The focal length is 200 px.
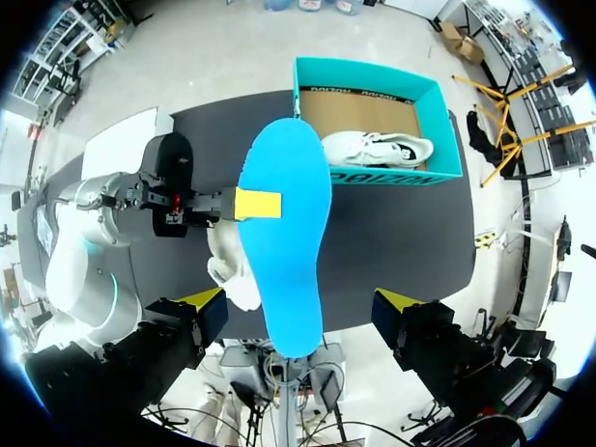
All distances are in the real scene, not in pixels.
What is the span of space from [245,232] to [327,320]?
0.457 meters

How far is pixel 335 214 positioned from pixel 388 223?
0.156 m

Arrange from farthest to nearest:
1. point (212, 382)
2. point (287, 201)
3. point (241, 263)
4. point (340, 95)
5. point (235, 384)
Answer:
point (212, 382)
point (235, 384)
point (340, 95)
point (241, 263)
point (287, 201)

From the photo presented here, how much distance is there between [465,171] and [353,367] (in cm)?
157.0

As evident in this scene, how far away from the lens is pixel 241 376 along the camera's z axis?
0.959 meters

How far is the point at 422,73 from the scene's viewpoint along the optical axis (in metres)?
1.284

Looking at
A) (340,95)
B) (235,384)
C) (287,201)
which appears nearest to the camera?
(287,201)

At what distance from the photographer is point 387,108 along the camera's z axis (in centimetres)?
50.8

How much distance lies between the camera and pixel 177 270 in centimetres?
51.0

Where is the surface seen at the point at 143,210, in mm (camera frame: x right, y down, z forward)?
(-145, -11, 152)

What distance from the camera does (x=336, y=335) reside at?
123.2 cm

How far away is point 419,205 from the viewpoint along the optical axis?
0.531 m

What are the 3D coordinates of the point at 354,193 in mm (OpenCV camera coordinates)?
(150, -79, 522)

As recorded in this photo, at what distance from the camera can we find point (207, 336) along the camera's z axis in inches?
3.28

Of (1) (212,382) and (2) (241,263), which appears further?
(1) (212,382)

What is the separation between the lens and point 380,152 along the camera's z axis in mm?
427

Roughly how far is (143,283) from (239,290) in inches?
14.69

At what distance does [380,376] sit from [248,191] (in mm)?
1973

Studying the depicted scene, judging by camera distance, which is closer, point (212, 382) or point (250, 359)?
point (250, 359)

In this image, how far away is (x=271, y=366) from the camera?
108.9 centimetres

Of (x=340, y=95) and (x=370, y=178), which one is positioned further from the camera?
(x=340, y=95)

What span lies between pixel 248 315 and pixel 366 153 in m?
0.518

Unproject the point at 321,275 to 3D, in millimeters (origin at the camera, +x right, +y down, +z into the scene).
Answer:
(60, 137, 524)
